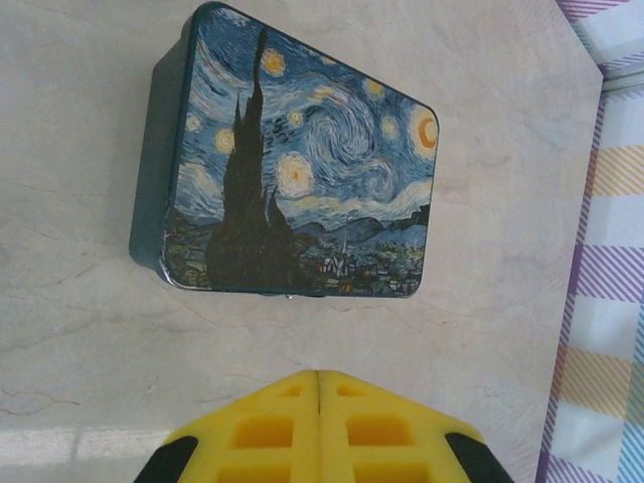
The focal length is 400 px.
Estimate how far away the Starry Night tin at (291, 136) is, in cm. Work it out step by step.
Actual size ≈ 12.7 cm
Edges: (271, 293), (304, 45)
Size in the image = √((304 - 271)² + (293 - 45)²) = 250 px
Depth = focal length · actual size / size in the image = 400 · 12.7 / 250 = 20.3 cm
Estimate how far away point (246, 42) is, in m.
0.181
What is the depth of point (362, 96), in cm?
22.6
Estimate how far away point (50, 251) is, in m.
0.203
